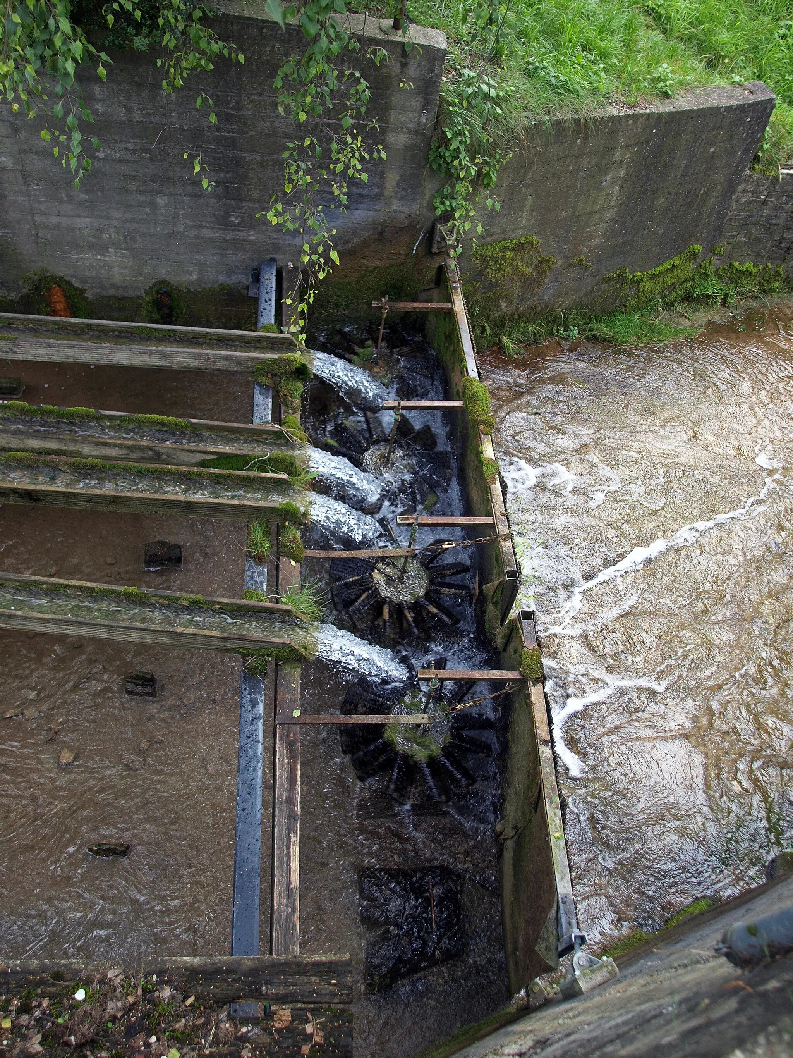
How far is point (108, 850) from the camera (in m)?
5.473
